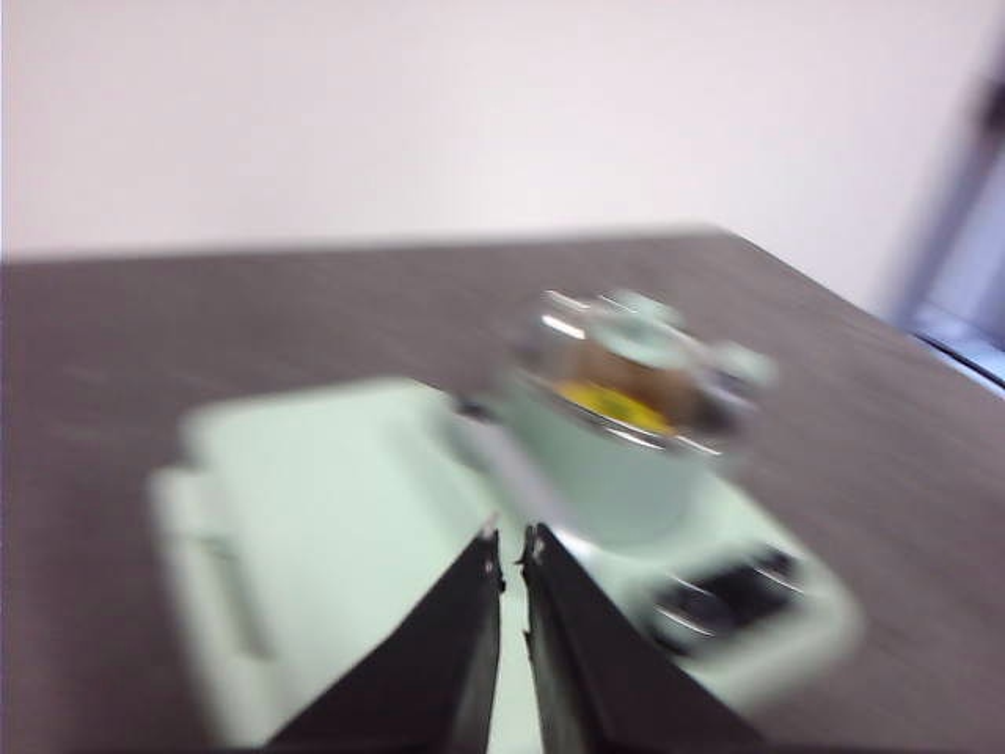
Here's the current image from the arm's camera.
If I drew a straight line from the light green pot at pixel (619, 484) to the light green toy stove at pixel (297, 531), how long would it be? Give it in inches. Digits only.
7.2
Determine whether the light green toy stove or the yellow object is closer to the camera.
light green toy stove
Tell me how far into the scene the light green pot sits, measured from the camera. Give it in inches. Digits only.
16.6
